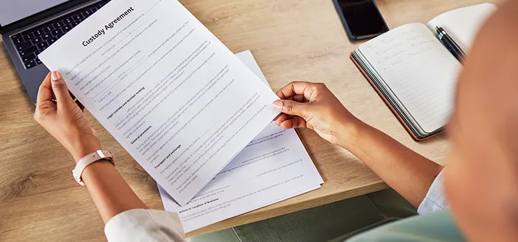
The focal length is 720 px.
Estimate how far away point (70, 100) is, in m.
1.109
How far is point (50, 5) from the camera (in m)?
1.229
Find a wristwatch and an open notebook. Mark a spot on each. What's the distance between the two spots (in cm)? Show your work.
Wristwatch: pixel (89, 162), depth ≈ 109.2 cm
Open notebook: pixel (420, 67), depth ≈ 124.3 cm
Gap in the image plane ≈ 55.6 cm
Depth gap = 124.3 − 109.2 = 15.1 cm
Straight-line distance = √(gap in the image plane² + depth gap²) = √(55.6² + 15.1²) = 57.6 cm
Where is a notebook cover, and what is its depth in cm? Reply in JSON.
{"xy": [391, 105], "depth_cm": 122.0}
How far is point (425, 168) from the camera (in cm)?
113.3
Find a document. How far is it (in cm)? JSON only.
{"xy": [251, 176], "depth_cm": 114.1}
